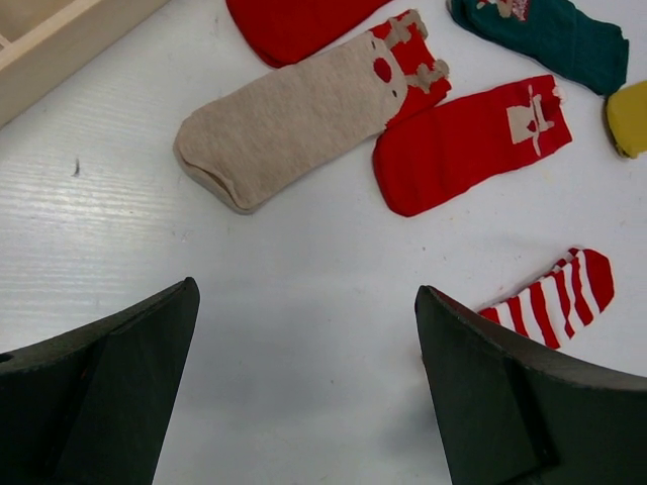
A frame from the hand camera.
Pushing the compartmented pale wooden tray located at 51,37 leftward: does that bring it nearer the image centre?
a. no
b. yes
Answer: a
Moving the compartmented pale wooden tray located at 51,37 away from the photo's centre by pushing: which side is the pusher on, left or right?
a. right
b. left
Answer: a
